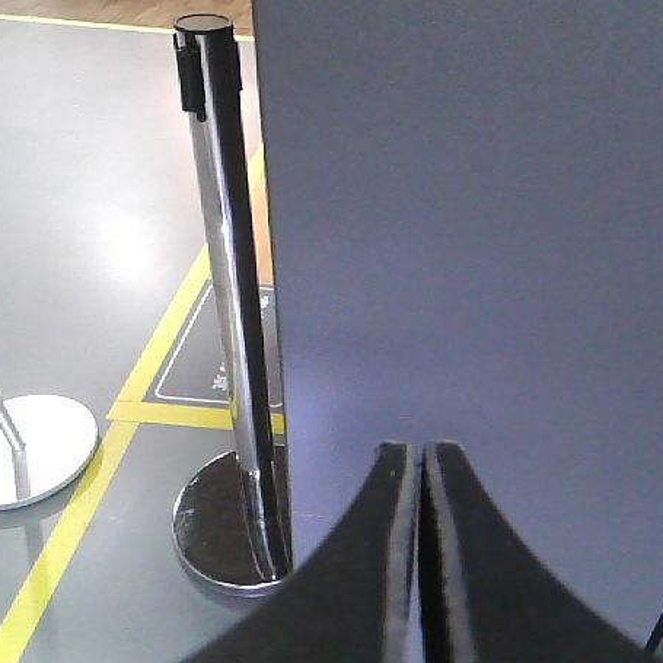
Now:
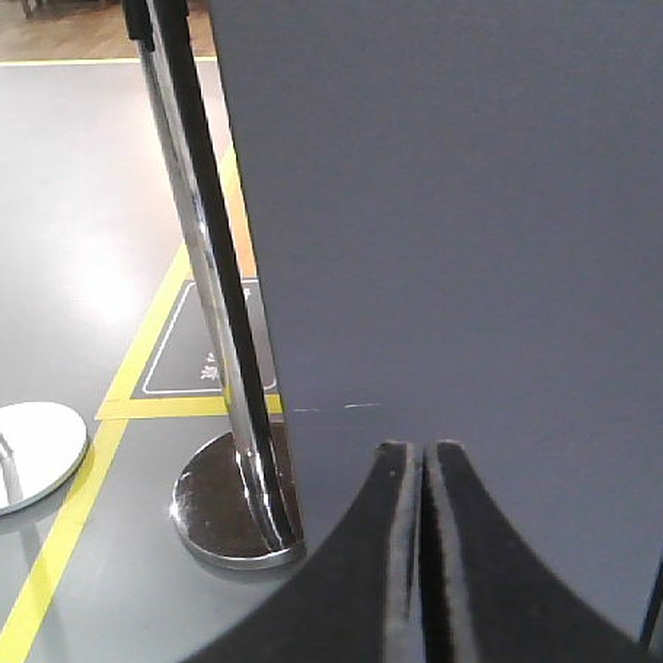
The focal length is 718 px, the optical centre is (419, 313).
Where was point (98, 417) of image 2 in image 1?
[109, 417]
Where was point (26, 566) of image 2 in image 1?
[28, 564]
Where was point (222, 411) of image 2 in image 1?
[228, 425]
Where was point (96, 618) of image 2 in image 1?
[90, 627]
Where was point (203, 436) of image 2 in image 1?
[208, 450]
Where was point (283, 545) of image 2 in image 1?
[275, 577]
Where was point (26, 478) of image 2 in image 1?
[35, 474]
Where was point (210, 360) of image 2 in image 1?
[222, 369]
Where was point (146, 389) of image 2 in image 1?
[158, 393]
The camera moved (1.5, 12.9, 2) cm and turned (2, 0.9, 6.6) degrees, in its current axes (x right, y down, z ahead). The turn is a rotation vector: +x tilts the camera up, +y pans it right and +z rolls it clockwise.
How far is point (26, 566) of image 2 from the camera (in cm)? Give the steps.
In image 1: (28, 564)
Lens distortion: small
Without the rotation = (28, 564) rotated by (-2, -0.9, -6.6) degrees = (41, 640)
Disparity in y = 640 - 566 = 74 px
Pixels from centre = 640 - 313 = 327 px
Depth = (focal length · move down - pixels from centre · move ahead) / disparity = (718 · 12.9 - 327 · 2) / 74 = (9262.2 - 654) / 74 = 8608.2 / 74 = 116.3 cm
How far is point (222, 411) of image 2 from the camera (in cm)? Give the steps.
In image 1: (228, 425)
Lens distortion: small
Without the rotation = (228, 425) rotated by (-2, -0.9, -6.6) degrees = (230, 473)
Disparity in y = 473 - 411 = 62 px
Pixels from centre = 473 - 313 = 160 px
Depth = (focal length · move down - pixels from centre · move ahead) / disparity = (718 · 12.9 - 160 · 2) / 62 = (9262.2 - 320) / 62 = 8942.2 / 62 = 144.2 cm
